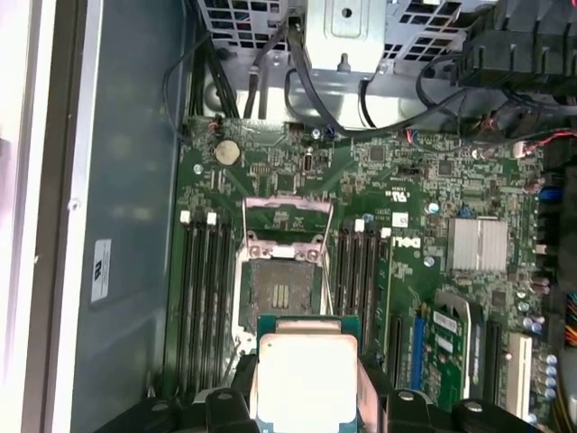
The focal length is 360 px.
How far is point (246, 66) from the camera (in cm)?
31.5
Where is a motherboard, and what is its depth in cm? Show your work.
Position in the image: (299, 220)
Edges: (171, 254), (542, 281)
Size in the image = sqrt((542 - 171)**2 + (281 - 254)**2) = 372 px
Actual size ~ 30.5 cm
Distance = focal length * actual size / size in the image = 360 * 30.5 / 372 = 29.5 cm
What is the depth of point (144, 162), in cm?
22.8
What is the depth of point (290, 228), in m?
0.29
